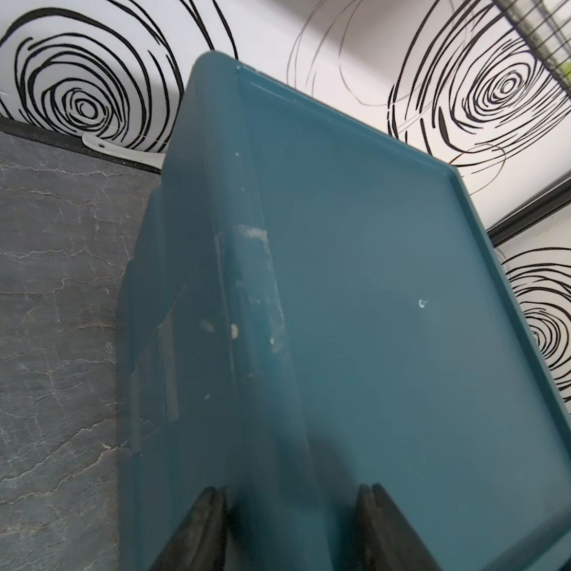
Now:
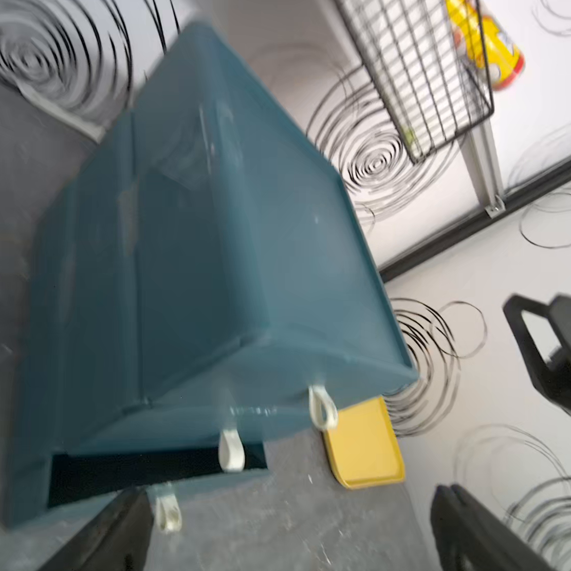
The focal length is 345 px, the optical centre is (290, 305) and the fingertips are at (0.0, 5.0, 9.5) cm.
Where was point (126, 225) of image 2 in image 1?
[166, 371]
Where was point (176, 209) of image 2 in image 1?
[204, 402]
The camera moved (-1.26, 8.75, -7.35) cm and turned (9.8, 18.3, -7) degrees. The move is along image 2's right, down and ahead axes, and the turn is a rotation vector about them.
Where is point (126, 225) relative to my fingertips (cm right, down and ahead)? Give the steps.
Match in image 1: (166, 371)
Lens distortion: small
Without the rotation = (166, 371) rotated by (-9.8, -18.3, 7) degrees = (-6, 428)
Disparity in y = 428 - 225 = 203 px
Pixels from centre = 428 - 305 = 123 px
Depth = (focal length * move down - pixels from centre * move ahead) / disparity = (345 * 8.75 - 123 * (-7.35)) / 203 = (3018.75 - (-904.05)) / 203 = 3922.8 / 203 = 19.3 cm
Right of the camera ≈ -9.2 cm
Down from the camera ≈ -4.2 cm
From the fingertips = (right, down, depth) - fingertips = (-9.2, -4.2, 19.3) - (0.0, 5.0, 9.5) = (-9.2, -9.2, 9.8) cm
Is that point where the fingertips would close? no
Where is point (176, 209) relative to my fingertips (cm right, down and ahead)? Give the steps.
Match in image 1: (204, 402)
Lens distortion: small
Without the rotation = (204, 402) rotated by (-9.8, -18.3, 7) degrees = (41, 470)
Disparity in y = 470 - 209 = 261 px
Pixels from centre = 470 - 305 = 165 px
Depth = (focal length * move down - pixels from centre * move ahead) / disparity = (345 * 8.75 - 165 * (-7.35)) / 261 = (3018.75 - (-1212.75)) / 261 = 4231.5 / 261 = 16.2 cm
Right of the camera ≈ -5.3 cm
Down from the camera ≈ -4.2 cm
From the fingertips = (right, down, depth) - fingertips = (-5.3, -4.2, 16.2) - (0.0, 5.0, 9.5) = (-5.3, -9.2, 6.7) cm
Is that point where the fingertips would close? no
